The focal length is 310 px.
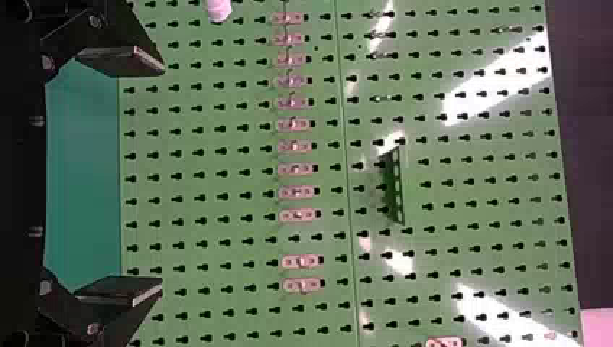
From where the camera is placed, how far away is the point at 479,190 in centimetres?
69.7

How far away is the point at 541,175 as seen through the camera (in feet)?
2.30

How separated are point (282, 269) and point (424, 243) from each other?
0.32 metres

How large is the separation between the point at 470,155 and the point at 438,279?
0.29 metres

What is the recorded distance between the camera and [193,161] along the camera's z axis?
687 millimetres

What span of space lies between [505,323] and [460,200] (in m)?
0.29

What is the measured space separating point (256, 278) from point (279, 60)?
1.598 feet

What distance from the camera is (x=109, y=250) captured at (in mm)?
635

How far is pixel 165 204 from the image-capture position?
0.68 meters

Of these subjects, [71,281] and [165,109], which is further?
[165,109]

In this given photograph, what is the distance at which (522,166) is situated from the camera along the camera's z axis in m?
0.70

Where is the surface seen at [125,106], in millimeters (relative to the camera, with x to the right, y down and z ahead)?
(-408, -157, 692)

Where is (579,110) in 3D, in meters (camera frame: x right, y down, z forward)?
(0.687, -0.167, 0.783)

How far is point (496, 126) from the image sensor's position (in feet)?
2.32

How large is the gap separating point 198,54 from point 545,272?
92.0cm

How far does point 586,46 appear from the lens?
796 millimetres

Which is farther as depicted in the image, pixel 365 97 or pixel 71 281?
pixel 365 97

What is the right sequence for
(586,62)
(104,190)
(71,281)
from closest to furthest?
(71,281) < (104,190) < (586,62)

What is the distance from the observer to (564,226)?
69.6 centimetres

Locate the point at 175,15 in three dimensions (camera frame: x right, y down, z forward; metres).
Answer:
(-0.303, -0.369, 0.709)

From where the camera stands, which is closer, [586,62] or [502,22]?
[502,22]

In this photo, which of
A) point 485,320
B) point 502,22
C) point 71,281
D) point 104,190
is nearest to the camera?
point 71,281

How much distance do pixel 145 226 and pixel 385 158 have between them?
0.55m
